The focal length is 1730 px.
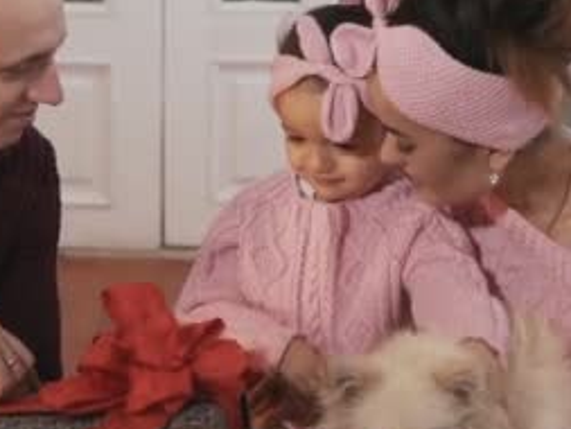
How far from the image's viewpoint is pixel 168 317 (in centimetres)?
207

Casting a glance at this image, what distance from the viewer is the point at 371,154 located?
85.9 inches

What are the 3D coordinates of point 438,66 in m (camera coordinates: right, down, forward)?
(0.18, -0.17, 2.01)

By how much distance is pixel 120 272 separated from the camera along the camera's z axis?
4.88 metres

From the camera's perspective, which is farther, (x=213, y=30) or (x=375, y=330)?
(x=213, y=30)

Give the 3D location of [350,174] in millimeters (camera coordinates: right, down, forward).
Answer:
(83, -50, 2185)

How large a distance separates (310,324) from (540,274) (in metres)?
0.31

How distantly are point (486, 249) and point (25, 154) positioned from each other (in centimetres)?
63

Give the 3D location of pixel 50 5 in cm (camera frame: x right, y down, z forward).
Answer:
(-29, -26, 216)

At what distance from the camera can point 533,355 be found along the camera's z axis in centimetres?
201

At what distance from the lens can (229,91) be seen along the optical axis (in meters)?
5.10

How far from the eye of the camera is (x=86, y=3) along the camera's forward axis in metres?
5.07

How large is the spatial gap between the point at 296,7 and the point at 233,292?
2.86 metres

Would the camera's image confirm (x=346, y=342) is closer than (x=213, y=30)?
Yes

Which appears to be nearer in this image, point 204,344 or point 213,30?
point 204,344

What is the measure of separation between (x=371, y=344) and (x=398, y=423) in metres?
0.29

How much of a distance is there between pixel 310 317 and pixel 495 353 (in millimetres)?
303

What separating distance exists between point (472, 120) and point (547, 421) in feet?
1.18

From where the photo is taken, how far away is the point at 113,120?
16.7 ft

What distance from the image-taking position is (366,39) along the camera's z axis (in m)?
2.09

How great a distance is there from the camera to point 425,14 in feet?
6.73
